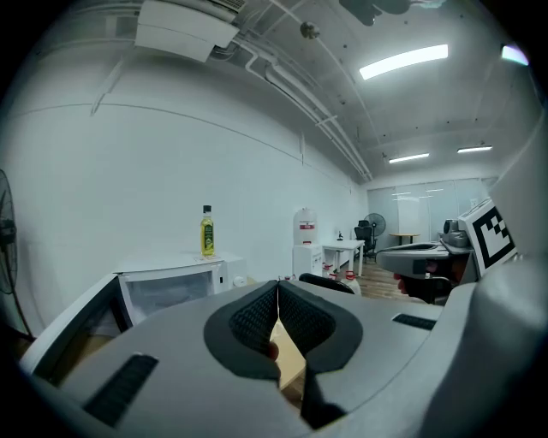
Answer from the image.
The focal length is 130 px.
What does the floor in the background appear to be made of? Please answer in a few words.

Wood or wood-look planks

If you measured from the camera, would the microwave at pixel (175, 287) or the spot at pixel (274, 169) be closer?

The microwave at pixel (175, 287) is closest.

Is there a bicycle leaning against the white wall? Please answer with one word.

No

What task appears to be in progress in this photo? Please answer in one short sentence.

The gripper appears to be working near an open white microwave.

